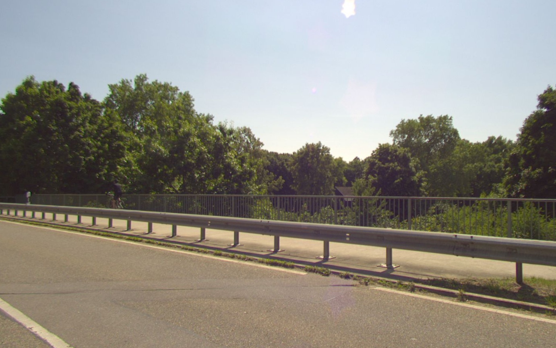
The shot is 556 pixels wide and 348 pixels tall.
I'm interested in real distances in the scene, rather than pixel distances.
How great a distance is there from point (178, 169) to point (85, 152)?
57.7ft

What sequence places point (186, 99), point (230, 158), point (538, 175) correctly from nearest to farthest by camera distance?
1. point (230, 158)
2. point (538, 175)
3. point (186, 99)

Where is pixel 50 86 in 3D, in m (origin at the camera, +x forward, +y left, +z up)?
(39.67, 21.47, 8.00)

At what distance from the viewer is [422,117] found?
74.3 m

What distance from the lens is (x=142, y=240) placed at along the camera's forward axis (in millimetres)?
10523

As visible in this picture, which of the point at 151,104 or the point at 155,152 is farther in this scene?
the point at 151,104

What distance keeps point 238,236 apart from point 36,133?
32555 mm

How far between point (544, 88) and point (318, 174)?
41.8 metres

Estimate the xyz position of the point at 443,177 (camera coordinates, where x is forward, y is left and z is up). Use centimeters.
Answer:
(6727, -2850, -60)

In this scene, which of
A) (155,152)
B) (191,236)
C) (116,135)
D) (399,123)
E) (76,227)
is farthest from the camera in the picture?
(399,123)

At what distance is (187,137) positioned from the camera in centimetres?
2558

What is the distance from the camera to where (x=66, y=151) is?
116 ft

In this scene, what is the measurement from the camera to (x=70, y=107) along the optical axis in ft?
127

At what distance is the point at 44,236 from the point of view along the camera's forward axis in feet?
40.2

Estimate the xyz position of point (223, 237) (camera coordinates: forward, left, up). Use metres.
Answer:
(10.47, 1.39, -1.60)

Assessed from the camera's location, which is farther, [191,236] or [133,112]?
[133,112]

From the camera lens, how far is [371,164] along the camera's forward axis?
4716 cm

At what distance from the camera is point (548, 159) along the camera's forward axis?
29.1 meters

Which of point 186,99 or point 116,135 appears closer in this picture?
point 116,135

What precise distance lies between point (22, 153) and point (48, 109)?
6642 mm

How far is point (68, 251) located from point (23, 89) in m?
34.4

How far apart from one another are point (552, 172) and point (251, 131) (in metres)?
46.7

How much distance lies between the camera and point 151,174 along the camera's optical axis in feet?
81.2
